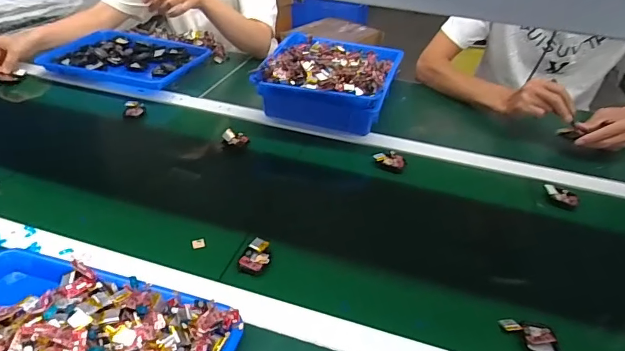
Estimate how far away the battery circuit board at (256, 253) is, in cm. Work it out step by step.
Opposite edges: (267, 241), (246, 272)
Real span ~ 5.1 cm
Span in pixels = sqrt((267 - 246)**2 + (272 - 241)**2) = 37 px
Focal length ~ 440 px
Depth = focal length * real span / span in pixels = 440 * 5.1 / 37 = 60.6 cm
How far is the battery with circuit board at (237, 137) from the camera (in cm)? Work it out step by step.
Opposite edges: (222, 134), (247, 144)
Real span ~ 5.1 cm
Span in pixels = sqrt((247 - 222)**2 + (144 - 134)**2) = 27 px
Depth = focal length * real span / span in pixels = 440 * 5.1 / 27 = 83.1 cm
